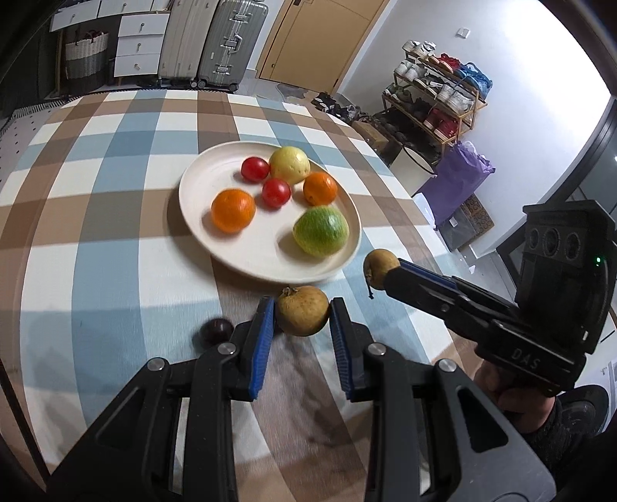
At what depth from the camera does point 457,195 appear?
1161 mm

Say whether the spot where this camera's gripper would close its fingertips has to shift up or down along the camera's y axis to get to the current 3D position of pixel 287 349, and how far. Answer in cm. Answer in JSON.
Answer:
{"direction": "down", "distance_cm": 5.0}

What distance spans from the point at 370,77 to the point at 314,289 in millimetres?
2540

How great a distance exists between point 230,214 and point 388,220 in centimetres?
24.8

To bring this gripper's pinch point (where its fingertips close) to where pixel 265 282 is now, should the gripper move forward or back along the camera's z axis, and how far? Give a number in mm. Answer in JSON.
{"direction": "forward", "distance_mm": 73}

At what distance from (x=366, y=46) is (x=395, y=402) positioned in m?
2.826

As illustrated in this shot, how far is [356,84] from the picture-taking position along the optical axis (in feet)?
6.801

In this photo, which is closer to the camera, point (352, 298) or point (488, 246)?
point (352, 298)

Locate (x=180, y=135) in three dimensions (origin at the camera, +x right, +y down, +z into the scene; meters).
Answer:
(-0.170, -0.149, 0.277)

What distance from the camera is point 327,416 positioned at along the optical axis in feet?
0.490

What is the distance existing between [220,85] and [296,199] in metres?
1.642

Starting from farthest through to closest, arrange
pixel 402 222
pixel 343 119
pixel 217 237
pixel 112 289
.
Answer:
1. pixel 343 119
2. pixel 402 222
3. pixel 217 237
4. pixel 112 289

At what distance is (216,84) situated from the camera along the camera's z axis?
4.434 feet

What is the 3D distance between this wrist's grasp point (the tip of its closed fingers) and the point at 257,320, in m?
0.036

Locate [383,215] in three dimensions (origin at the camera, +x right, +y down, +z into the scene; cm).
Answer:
(12.5, -4.1, 35.0)

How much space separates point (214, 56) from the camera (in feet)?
3.809

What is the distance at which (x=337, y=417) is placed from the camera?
151 millimetres

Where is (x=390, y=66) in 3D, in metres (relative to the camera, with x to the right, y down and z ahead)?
(0.827, -1.638, 1.663)

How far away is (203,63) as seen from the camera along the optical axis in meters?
1.187

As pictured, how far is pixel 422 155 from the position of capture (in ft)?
4.334

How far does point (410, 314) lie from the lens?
25.0 centimetres

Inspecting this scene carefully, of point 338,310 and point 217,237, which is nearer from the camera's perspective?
point 338,310

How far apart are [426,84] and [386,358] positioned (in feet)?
5.552

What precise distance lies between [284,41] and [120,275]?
237.1 centimetres

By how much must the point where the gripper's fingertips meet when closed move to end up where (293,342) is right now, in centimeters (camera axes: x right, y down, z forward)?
(-0.7, 4.6, 5.0)

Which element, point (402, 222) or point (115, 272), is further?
point (402, 222)

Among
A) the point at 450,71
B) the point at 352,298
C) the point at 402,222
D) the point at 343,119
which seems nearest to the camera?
the point at 352,298
